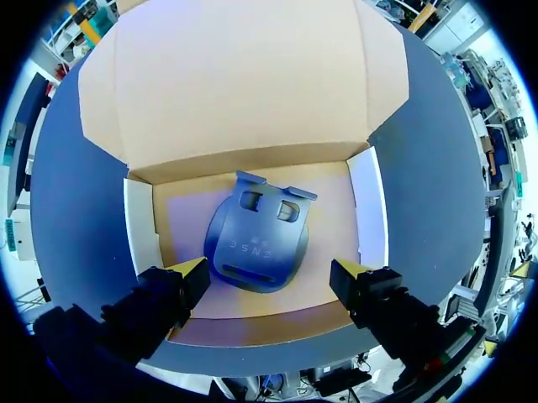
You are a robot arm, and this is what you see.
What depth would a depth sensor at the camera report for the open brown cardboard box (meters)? 0.131 m.
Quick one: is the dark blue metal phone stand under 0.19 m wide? Yes.
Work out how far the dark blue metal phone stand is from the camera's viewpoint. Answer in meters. 0.122 m.
